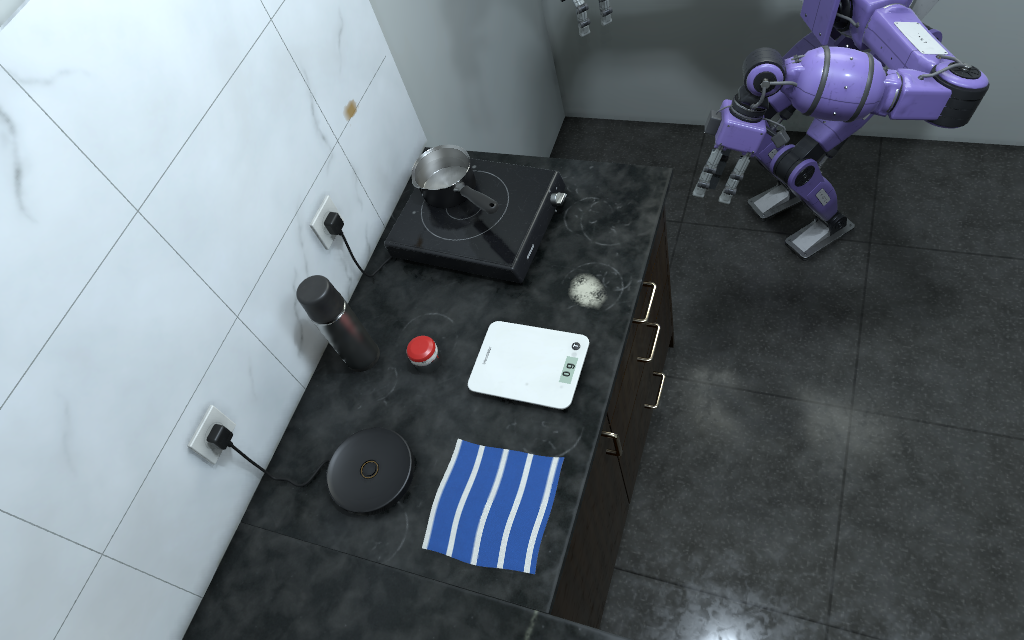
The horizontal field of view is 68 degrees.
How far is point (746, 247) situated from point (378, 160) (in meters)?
1.326

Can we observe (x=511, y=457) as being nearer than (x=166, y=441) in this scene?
No

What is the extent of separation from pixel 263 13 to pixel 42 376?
28.30 inches

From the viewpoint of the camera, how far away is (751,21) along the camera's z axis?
243.0 centimetres

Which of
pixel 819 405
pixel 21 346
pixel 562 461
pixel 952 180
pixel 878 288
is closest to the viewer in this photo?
pixel 21 346

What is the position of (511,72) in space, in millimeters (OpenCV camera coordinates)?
(-2, -800, 2462)

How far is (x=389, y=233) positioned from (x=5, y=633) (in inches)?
40.48

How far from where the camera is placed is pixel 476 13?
2159 millimetres

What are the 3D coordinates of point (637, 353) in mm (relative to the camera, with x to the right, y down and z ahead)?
(298, 79, 1807)

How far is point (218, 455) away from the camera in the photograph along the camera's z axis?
1.403m

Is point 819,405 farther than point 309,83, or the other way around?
point 819,405

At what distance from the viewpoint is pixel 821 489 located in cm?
205.4

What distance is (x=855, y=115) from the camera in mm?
1330

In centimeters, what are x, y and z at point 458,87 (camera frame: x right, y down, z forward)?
(-14.9, -64.8, 212.4)

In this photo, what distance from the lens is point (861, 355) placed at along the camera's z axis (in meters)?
2.235

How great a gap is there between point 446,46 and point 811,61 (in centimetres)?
102.8

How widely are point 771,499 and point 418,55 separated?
4.886 ft

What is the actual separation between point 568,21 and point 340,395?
1.679 meters

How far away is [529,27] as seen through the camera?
8.357 feet

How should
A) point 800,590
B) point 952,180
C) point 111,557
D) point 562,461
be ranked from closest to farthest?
point 111,557
point 562,461
point 800,590
point 952,180

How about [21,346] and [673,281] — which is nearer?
[21,346]

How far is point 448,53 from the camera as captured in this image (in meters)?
2.038

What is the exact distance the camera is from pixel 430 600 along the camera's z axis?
4.400ft
